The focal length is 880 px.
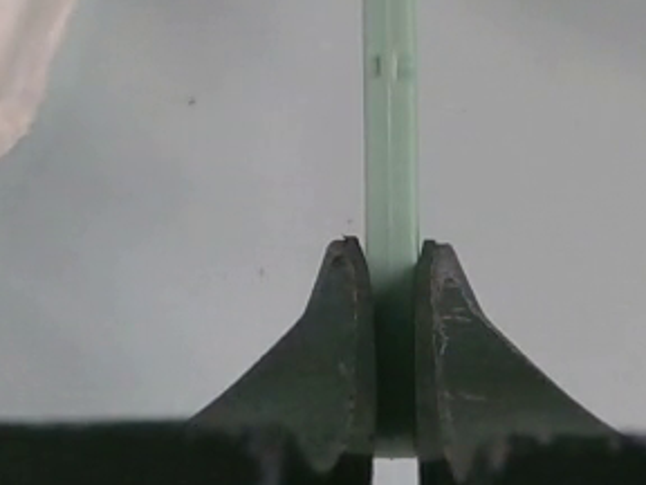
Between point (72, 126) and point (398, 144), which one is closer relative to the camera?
point (398, 144)

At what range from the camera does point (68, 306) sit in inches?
14.07

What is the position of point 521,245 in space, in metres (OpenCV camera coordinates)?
(0.076, 0.001, 0.332)

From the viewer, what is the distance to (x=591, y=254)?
331 millimetres

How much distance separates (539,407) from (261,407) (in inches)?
1.04

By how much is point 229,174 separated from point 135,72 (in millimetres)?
51

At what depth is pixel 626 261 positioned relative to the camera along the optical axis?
0.330m

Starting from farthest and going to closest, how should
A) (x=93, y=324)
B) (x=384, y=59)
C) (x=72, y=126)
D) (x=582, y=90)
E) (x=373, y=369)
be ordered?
(x=93, y=324) > (x=72, y=126) > (x=582, y=90) > (x=384, y=59) > (x=373, y=369)

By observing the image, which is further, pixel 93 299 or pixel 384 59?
pixel 93 299

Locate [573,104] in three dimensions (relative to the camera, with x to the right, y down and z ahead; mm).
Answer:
(93, -51, 315)

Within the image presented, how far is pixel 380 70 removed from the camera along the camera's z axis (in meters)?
0.124

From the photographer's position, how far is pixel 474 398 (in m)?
0.087

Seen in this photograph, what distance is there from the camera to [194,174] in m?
0.336

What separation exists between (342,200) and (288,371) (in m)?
0.242

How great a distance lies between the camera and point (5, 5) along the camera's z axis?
31.2 cm

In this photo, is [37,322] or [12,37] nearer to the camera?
[12,37]

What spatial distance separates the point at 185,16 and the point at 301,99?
0.052 meters

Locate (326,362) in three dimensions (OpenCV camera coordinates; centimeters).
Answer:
(0.1, 1.3, 9.7)

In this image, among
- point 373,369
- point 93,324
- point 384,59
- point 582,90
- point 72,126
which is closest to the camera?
point 373,369

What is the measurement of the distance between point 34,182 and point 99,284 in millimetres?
46

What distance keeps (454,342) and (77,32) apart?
0.261 m

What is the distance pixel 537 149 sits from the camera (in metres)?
0.321

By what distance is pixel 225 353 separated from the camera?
1.172 ft
